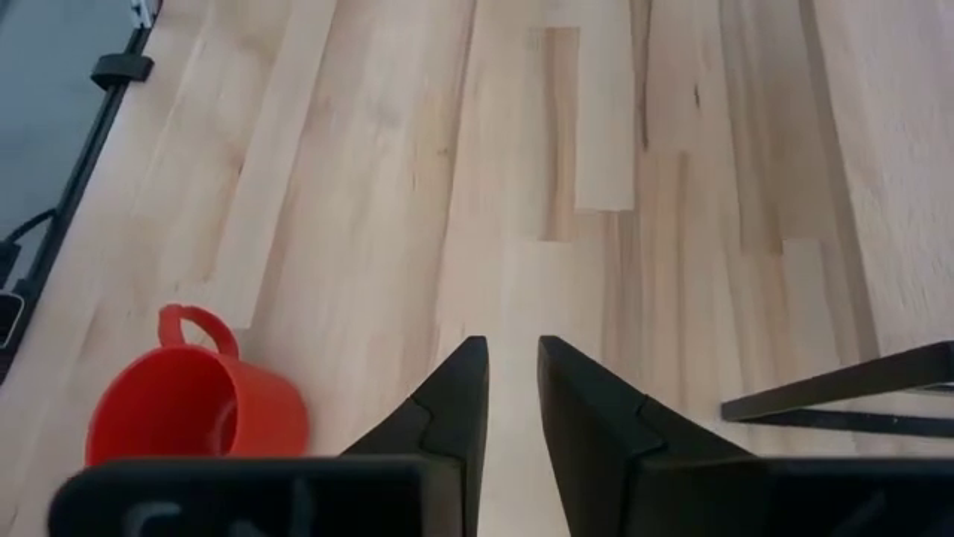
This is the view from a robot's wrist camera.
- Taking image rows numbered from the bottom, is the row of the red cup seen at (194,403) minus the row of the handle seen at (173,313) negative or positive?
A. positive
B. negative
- B
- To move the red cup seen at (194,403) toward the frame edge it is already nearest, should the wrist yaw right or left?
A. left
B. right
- B
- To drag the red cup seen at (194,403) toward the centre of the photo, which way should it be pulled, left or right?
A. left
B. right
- B
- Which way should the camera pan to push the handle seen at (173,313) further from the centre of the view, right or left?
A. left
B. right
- B
